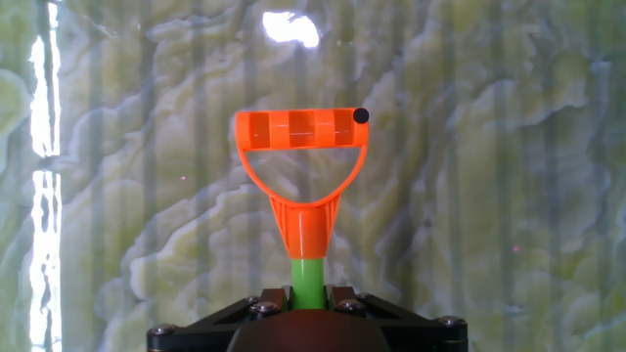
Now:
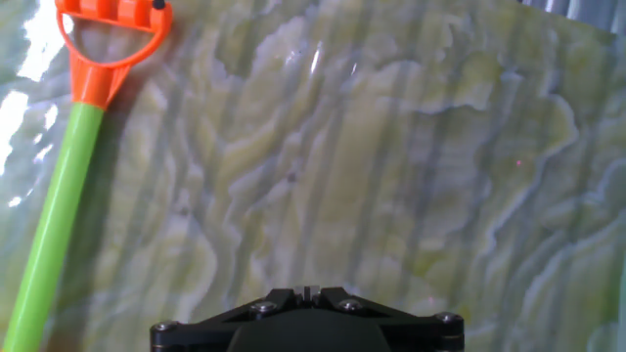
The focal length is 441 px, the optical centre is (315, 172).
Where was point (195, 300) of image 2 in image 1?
out of view
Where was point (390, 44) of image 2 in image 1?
[480, 70]
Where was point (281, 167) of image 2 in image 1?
[414, 217]
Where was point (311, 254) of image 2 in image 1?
[466, 288]
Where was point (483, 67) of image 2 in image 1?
[572, 65]
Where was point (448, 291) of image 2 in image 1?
[598, 284]
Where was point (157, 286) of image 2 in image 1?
out of view
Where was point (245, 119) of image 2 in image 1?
[368, 183]
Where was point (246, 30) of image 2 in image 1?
[344, 100]
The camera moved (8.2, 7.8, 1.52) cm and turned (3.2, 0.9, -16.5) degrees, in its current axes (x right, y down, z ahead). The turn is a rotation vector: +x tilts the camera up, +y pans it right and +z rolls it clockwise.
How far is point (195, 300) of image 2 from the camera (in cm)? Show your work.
In image 1: out of view, so can't triangulate
Estimated depth ≈ 31.7 cm
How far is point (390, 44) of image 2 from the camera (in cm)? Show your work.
In image 1: (480, 70)
Lens distortion: small
Without the rotation = (480, 70) rotated by (-3.2, -0.9, 16.5) degrees = (489, 145)
Shift in y = 145 − 44 = 101 px
Pixels from centre = 145 − 172 = -27 px
Depth = (focal length × move down − pixels from centre × move ahead) / shift = (441 × 7.8 − (-27) × 1.52) / 101 = (3439.8 − (-41.04)) / 101 = 3480.84 / 101 = 34.5 cm
